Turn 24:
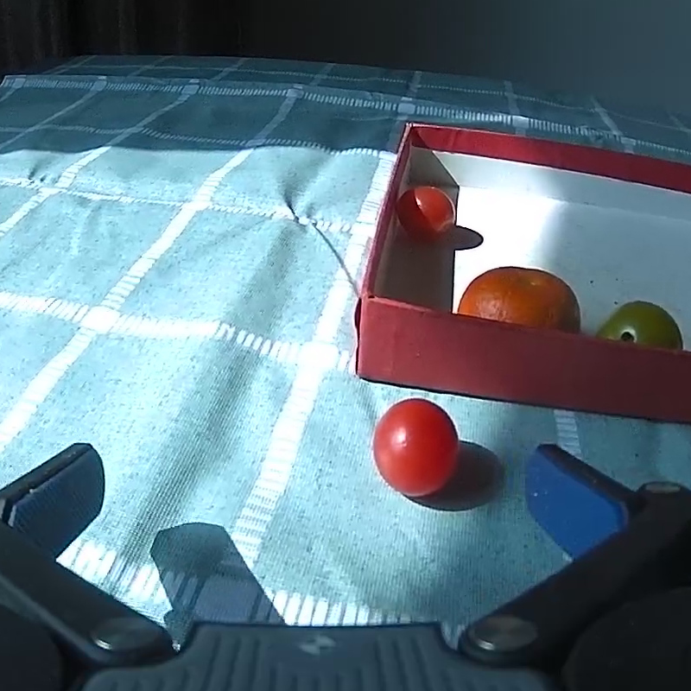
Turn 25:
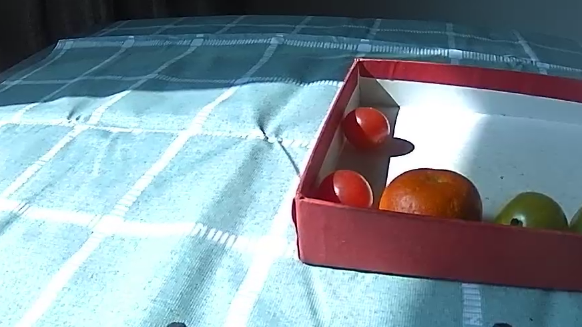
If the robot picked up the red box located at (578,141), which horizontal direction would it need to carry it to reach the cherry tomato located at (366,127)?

left

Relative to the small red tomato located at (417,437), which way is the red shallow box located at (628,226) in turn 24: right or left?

right

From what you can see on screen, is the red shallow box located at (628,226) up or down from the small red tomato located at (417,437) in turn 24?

up

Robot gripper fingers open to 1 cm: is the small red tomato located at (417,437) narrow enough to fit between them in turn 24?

no

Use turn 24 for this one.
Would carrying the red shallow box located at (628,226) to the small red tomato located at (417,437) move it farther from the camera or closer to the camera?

closer

